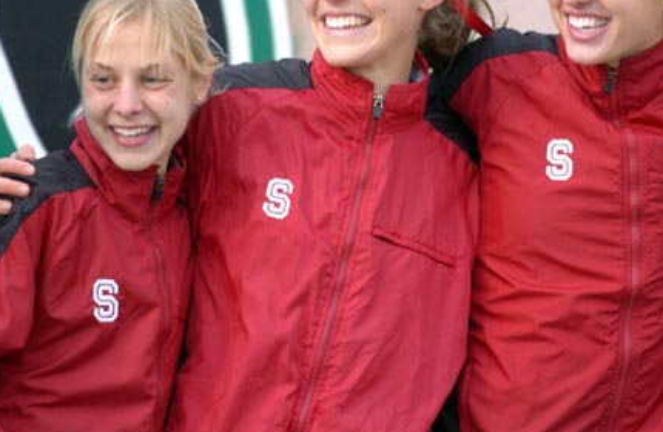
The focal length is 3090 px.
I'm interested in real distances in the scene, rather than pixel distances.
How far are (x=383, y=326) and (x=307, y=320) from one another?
0.14 meters

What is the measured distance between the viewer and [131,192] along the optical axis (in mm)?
5634

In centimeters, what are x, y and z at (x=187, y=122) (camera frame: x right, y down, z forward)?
(-27, -18, 584)

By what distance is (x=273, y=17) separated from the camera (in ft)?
26.2

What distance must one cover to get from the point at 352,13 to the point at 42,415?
3.38 ft

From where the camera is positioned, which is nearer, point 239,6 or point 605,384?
point 605,384

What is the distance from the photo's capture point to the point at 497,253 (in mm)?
5917

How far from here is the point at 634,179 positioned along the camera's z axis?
5.72m

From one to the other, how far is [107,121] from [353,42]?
538mm

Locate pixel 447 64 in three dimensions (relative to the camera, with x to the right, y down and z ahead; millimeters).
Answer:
(238, -311, 6323)

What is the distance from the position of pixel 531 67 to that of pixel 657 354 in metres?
0.67

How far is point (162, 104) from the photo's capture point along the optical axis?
18.6 feet

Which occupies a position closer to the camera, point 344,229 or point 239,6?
point 344,229

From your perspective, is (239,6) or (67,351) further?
(239,6)

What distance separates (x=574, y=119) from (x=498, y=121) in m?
0.21

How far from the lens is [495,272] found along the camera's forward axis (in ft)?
19.4

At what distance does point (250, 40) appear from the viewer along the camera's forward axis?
7.98 meters

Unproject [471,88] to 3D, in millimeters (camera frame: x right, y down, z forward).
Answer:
(278, -253, 6146)

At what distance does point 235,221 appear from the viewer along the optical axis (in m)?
5.81

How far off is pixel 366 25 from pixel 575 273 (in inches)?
25.4

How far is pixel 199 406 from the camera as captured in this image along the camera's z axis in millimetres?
5661
